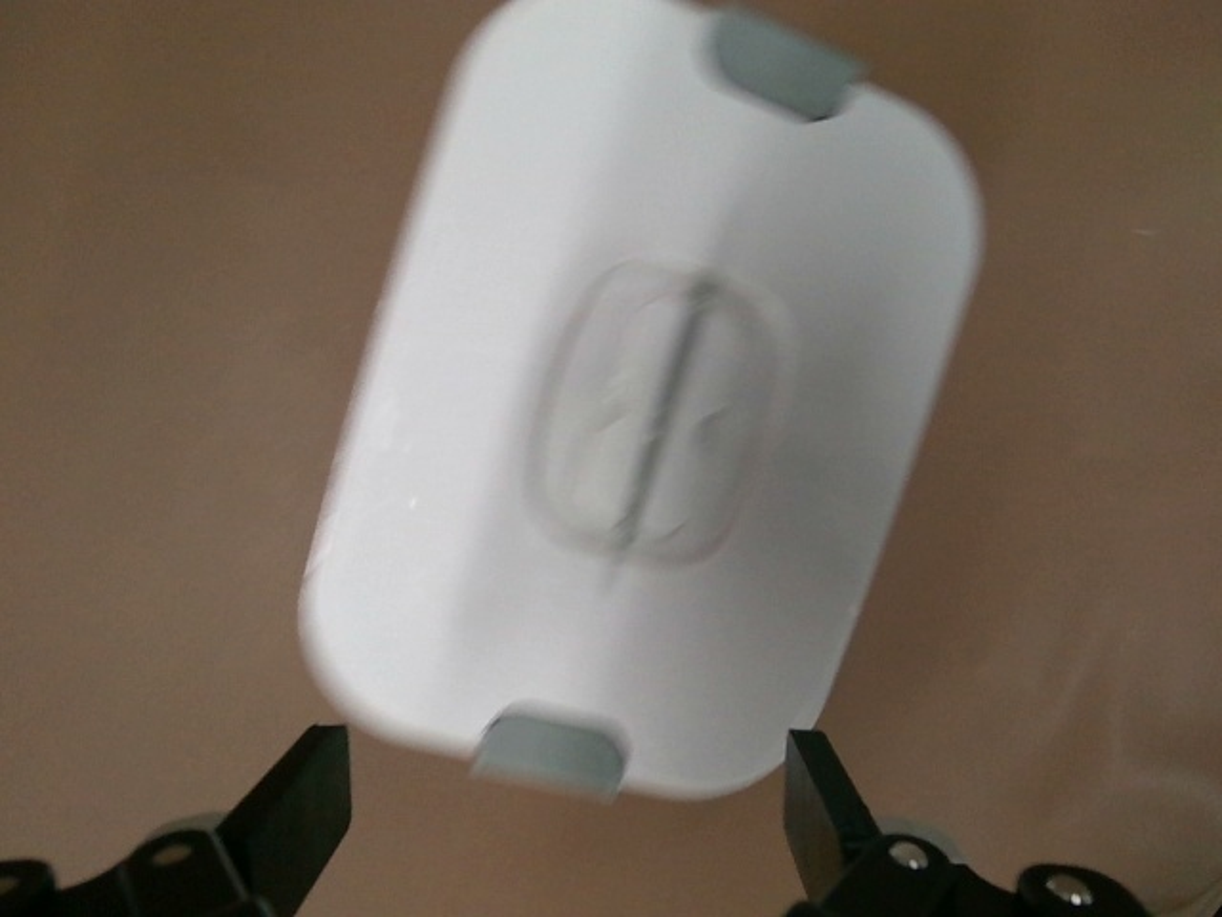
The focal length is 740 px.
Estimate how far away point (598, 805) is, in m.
0.475
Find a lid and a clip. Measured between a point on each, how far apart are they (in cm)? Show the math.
Lid: pixel (571, 285), depth ≈ 30.7 cm
Clip: pixel (548, 746), depth ≈ 31.8 cm
Difference across the image ≈ 19.6 cm
Depth difference = 31.8 - 30.7 = 1.1 cm
Total distance = √(difference across the image² + depth difference²) = √(19.6² + 1.1²) = 19.6 cm
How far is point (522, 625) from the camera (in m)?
0.316
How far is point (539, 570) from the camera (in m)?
0.316
